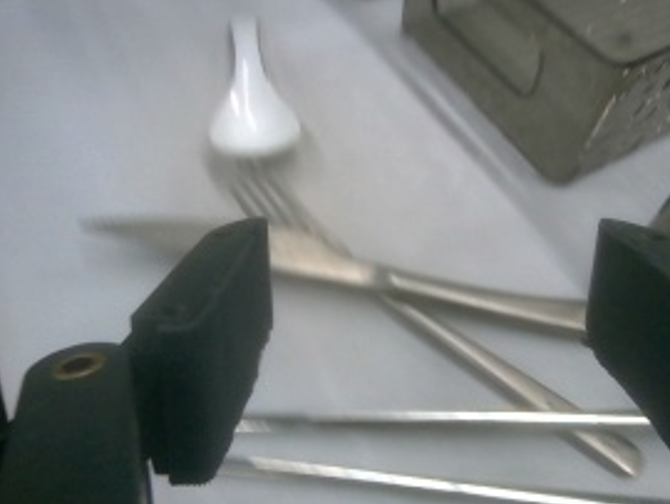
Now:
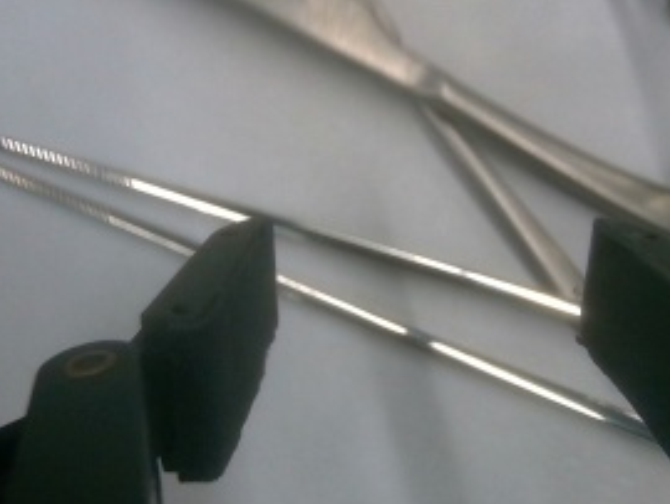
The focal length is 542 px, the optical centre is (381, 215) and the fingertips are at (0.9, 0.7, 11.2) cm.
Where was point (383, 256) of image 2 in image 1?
[385, 423]
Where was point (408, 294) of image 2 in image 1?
[416, 449]
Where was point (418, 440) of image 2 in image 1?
out of view
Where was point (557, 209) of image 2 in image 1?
[512, 344]
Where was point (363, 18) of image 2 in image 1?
[318, 246]
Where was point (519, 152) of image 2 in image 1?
[466, 308]
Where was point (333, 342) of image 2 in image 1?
out of view
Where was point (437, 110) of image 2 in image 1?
[394, 296]
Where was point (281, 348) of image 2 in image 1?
out of view
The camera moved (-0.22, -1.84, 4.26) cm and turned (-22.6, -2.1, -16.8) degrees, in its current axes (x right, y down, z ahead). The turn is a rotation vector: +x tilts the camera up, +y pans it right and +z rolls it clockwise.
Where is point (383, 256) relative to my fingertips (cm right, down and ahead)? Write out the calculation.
Same point in image 1: (385, 423)
Lens distortion: small
Without the rotation = (385, 423) rotated by (22.6, 2.1, 16.8) degrees = (378, 198)
Disparity in y = 198 − 256 = -58 px
Pixels from centre = 198 − 215 = -17 px
Depth = (focal length × move down − pixels from centre × move ahead) ÷ disparity = (542 × (-1.84) − (-17) × 4.26) ÷ (-58) = (-997.28 − (-72.42)) ÷ (-58) = -924.86 ÷ (-58) = 15.9 cm
Right of the camera = (x − centre x) × depth ÷ focal length = (383 − 381) × 15.9 ÷ 542 = 0.1 cm
Down from the camera = (y − centre y) × depth ÷ focal length = (256 − 215) × 15.9 ÷ 542 = 1.2 cm
From the fingertips = (right, down, depth) − fingertips = (0.1, 1.2, 15.9) − (0.9, 0.7, 11.2) = (-0.8, 0.5, 4.7) cm
Is that point where the fingertips would close? no
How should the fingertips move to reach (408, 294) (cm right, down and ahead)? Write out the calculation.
Same point in image 1: (416, 449)
Lens distortion: small
Without the rotation = (416, 449) rotated by (22.6, 2.1, 16.8) degrees = (398, 228)
Disparity in y = 228 − 294 = -66 px
Pixels from centre = 228 − 215 = 13 px
Depth = (focal length × move down − pixels from centre × move ahead) ÷ disparity = (542 × (-1.84) − 13 × 4.26) ÷ (-66) = (-997.28 − 55.38) ÷ (-66) = -1052.66 ÷ (-66) = 15.9 cm
Right of the camera = (x − centre x) × depth ÷ focal length = (408 − 381) × 15.9 ÷ 542 = 0.8 cm
Down from the camera = (y − centre y) × depth ÷ focal length = (294 − 215) × 15.9 ÷ 542 = 2.3 cm
From the fingertips = (right, down, depth) − fingertips = (0.8, 2.3, 15.9) − (0.9, 0.7, 11.2) = (-0.1, 1.6, 4.7) cm
Is that point where the fingertips would close? no
